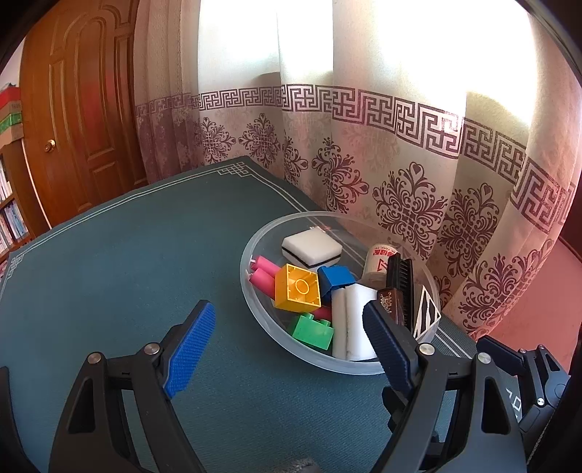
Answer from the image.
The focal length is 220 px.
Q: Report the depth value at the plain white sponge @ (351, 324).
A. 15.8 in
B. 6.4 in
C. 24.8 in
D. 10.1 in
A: B
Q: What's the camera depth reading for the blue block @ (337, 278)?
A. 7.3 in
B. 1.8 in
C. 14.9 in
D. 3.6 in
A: A
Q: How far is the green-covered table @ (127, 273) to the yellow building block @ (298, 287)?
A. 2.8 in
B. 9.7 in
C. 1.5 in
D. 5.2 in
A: B
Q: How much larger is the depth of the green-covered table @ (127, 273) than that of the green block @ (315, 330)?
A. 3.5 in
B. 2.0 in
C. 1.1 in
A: A
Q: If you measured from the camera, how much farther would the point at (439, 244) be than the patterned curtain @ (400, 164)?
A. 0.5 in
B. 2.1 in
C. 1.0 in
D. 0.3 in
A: B
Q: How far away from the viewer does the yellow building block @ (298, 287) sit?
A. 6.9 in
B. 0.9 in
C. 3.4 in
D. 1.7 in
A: A
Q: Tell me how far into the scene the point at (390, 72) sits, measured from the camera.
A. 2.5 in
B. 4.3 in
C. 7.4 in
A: C
